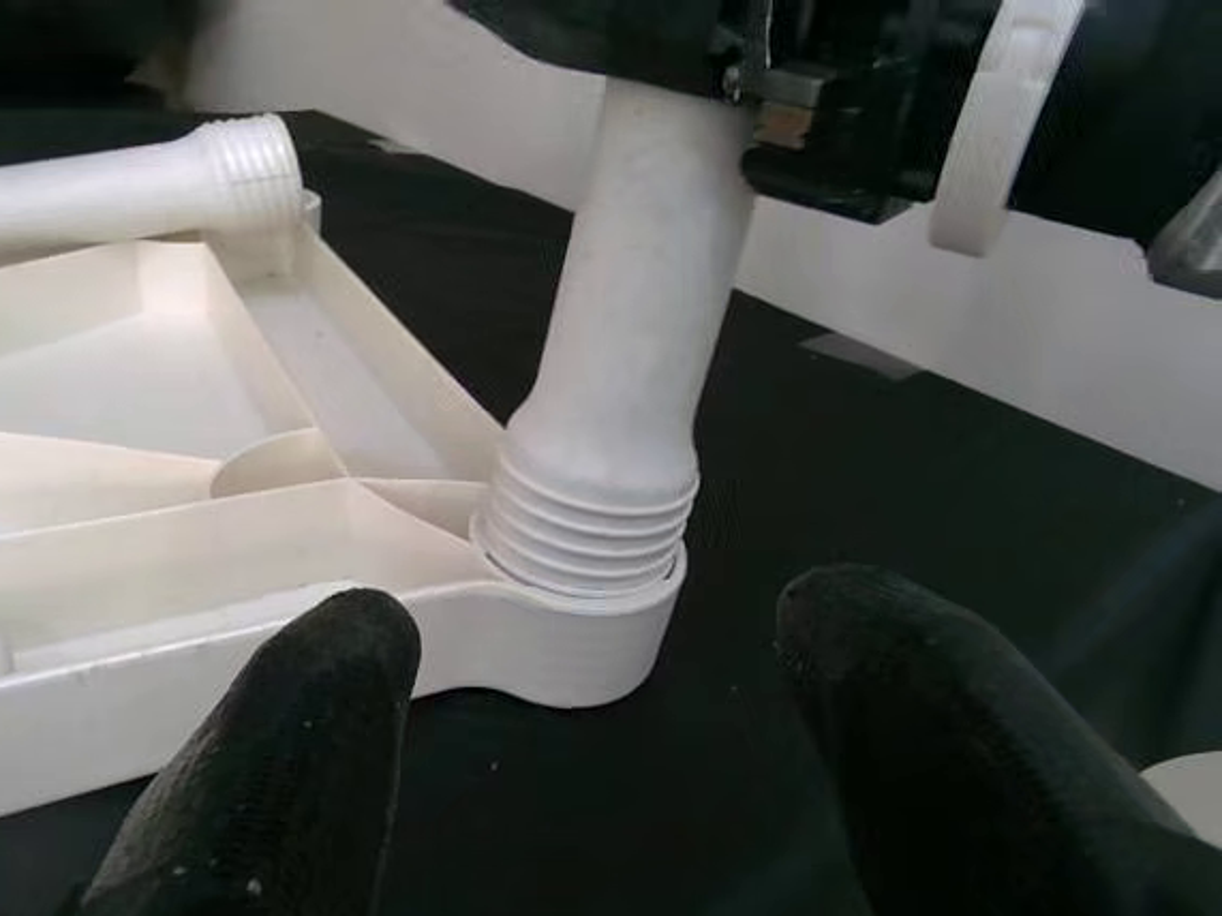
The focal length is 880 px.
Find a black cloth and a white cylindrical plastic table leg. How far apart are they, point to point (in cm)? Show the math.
Black cloth: pixel (630, 865), depth ~ 21.1 cm
White cylindrical plastic table leg: pixel (596, 476), depth ~ 22.3 cm
Difference in the image plane ~ 9.4 cm
Depth difference = 22.3 - 21.1 = 1.2 cm
Straight-line distance = sqrt(difference in the image plane**2 + depth difference**2) = sqrt(9.4**2 + 1.2**2) = 9.5 cm
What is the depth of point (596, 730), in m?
0.243
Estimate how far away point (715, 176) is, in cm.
18.5
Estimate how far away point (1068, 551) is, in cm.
35.0
